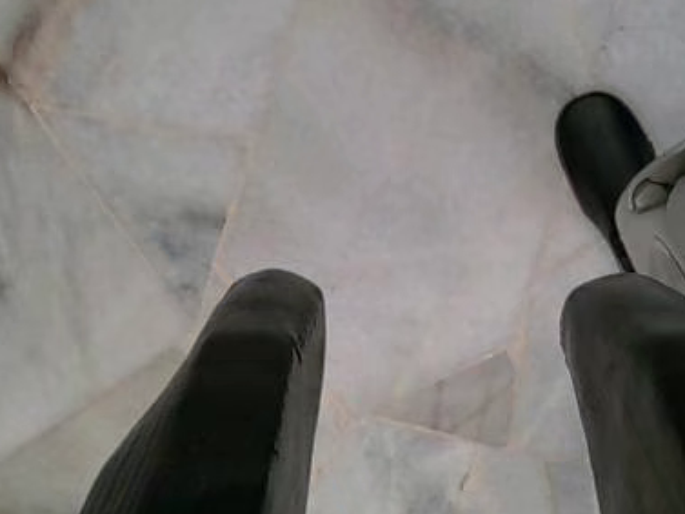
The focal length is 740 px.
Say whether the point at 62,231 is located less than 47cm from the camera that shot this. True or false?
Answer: false
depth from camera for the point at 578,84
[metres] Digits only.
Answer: 0.585
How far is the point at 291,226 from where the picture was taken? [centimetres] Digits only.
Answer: 66.9
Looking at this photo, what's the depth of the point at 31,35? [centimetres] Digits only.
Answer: 68.7
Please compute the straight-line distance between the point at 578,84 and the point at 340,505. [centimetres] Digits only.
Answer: 45.4
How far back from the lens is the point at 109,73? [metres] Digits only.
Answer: 0.679
